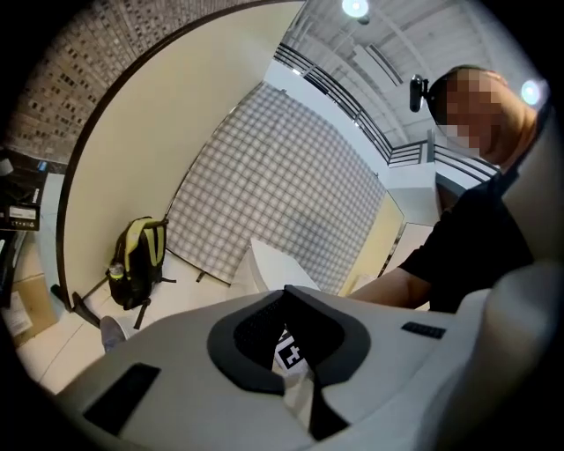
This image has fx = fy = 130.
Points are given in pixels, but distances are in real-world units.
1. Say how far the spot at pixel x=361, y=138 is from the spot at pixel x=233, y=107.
2.72 meters
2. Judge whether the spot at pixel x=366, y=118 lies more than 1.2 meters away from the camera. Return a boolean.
True
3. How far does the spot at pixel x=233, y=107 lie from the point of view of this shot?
0.89 meters
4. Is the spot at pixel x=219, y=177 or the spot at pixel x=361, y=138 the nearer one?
The spot at pixel x=219, y=177
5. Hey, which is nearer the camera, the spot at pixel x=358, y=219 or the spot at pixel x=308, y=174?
The spot at pixel x=308, y=174
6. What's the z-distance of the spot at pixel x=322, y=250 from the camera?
1.28 meters
